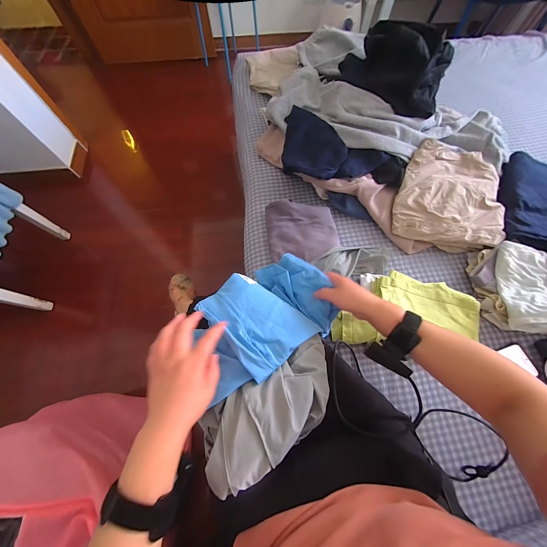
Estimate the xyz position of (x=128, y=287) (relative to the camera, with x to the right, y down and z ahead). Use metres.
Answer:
(-1.290, 0.127, 2.070)

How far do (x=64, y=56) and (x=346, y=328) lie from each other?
2.675 metres

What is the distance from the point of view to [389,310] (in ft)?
1.199

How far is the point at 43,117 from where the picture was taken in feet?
3.694

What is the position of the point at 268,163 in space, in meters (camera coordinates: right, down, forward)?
(-0.015, -0.361, 0.764)

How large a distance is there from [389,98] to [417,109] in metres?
0.082

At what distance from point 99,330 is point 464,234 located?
235.7 centimetres

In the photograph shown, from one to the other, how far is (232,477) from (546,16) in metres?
2.423

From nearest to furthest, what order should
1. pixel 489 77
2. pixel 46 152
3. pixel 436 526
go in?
pixel 436 526, pixel 489 77, pixel 46 152

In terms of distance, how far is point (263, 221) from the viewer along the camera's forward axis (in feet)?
2.270

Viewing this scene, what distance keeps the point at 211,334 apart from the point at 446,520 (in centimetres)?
29.6

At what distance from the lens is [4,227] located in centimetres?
89.1

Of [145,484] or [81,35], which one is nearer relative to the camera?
[145,484]

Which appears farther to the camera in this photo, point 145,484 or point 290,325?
point 290,325

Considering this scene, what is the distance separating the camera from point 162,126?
2281mm

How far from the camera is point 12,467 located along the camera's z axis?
1.783ft

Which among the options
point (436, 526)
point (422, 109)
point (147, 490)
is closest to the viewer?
point (436, 526)

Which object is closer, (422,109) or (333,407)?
(333,407)

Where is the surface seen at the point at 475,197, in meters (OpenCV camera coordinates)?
(0.533, -0.200, 0.616)

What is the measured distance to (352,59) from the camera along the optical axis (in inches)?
26.58

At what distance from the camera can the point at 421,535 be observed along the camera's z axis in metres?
0.184

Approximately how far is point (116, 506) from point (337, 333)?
45.3 cm

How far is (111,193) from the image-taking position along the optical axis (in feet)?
5.314
